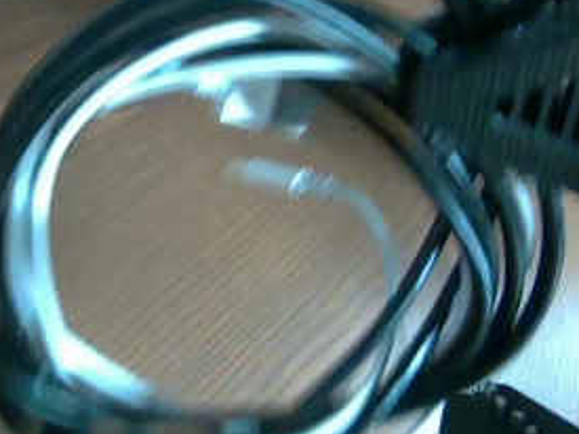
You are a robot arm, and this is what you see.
> How much more distant from the viewpoint is the spot at pixel (285, 283) than the spot at pixel (150, 268) (centimetres)? Use a full sentence.
With the spot at pixel (150, 268) set to zero depth, the spot at pixel (285, 283) sits at 6.4 centimetres.
> Estimate how far from the lens the spot at pixel (527, 123) is. Report lengths in centimetres. Use a full sentence.
The range from the camera to the spot at pixel (527, 123) is 13.0 centimetres.
> depth from camera for the spot at pixel (188, 41)
Report lengths in centimetres. Use a full sentence.
The spot at pixel (188, 41) sits 12.1 centimetres from the camera.
> I'd like to know which is nearer the camera: the spot at pixel (169, 365) or the spot at pixel (327, 226). Use a full sentence.
The nearer to the camera, of the spot at pixel (169, 365) and the spot at pixel (327, 226), is the spot at pixel (169, 365).
> Estimate how far from the lens the spot at pixel (137, 190) is. Report lengths in centimetres. Use a full sentence.
The distance between the camera and the spot at pixel (137, 190) comes out to 33.1 centimetres.
> what is distance between the spot at pixel (188, 41) and the spot at pixel (137, 190)
Report lengths in centimetres. Use a full sentence.
The direct distance between the spot at pixel (188, 41) and the spot at pixel (137, 190) works out to 21.9 centimetres.
